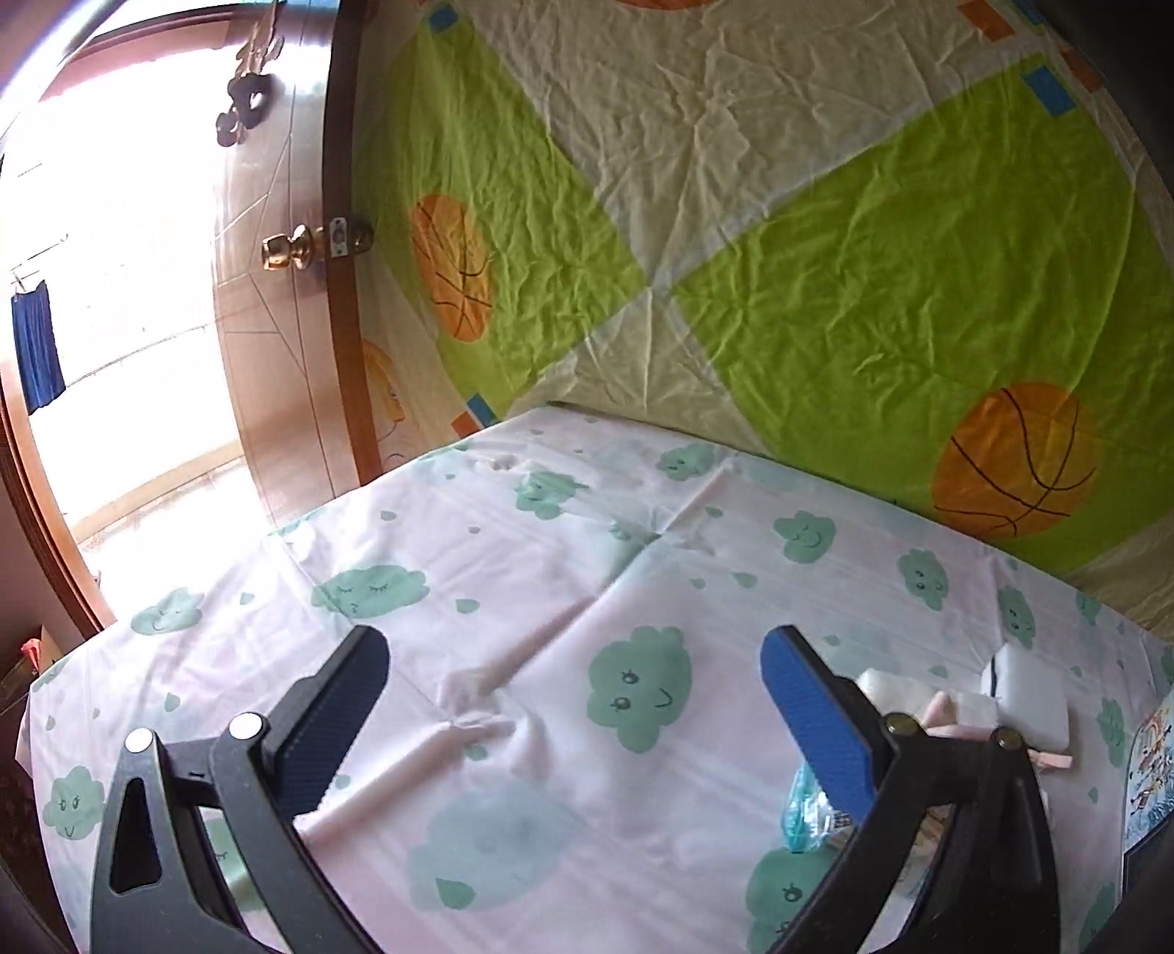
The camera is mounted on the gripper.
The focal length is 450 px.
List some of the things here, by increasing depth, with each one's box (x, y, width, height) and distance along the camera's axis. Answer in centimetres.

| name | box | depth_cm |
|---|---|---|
| gold door knob | [261, 224, 55, 46] | 42.1 |
| wooden door | [214, 0, 168, 524] | 56.9 |

